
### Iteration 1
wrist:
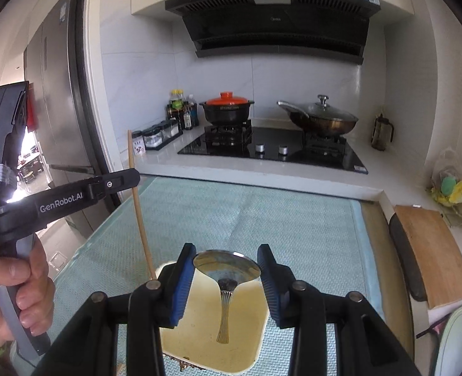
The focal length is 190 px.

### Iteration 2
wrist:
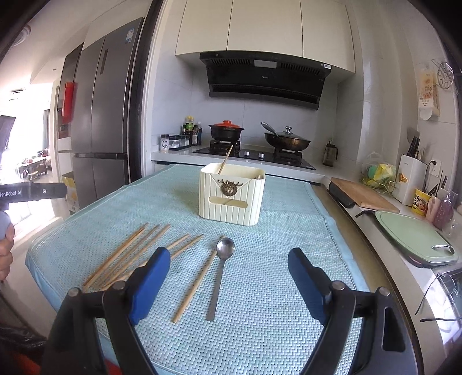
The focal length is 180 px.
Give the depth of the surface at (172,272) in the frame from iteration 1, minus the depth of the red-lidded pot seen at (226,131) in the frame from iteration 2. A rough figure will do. -1029 millimetres
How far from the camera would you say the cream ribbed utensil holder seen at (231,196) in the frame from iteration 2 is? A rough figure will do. 424 millimetres
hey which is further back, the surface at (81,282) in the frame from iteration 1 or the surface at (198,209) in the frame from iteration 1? the surface at (198,209) in the frame from iteration 1
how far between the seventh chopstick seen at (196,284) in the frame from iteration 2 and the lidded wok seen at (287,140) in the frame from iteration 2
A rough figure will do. 979 millimetres
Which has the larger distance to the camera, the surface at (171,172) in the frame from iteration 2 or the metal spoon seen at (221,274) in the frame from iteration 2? the surface at (171,172) in the frame from iteration 2
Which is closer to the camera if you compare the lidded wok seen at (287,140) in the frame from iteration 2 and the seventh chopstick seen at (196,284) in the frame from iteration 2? the seventh chopstick
